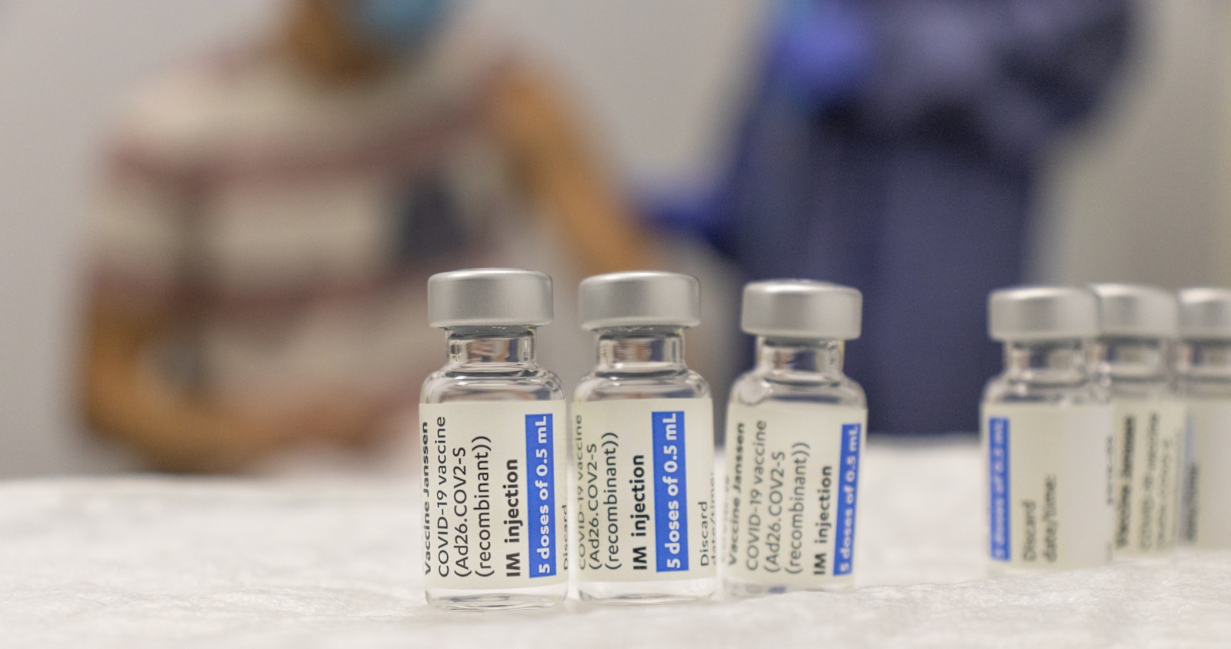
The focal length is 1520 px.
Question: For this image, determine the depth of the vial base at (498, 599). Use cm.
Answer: 17.2

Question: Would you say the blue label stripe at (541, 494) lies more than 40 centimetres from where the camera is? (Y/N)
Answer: N

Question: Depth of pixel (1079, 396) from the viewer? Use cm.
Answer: 19.4

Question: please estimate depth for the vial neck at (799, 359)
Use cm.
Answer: 18.6

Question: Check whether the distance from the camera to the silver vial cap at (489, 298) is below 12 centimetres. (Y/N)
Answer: N

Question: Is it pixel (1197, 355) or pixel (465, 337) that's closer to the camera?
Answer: pixel (465, 337)

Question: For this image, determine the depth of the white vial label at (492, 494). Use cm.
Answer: 17.2

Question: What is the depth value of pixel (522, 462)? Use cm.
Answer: 17.2

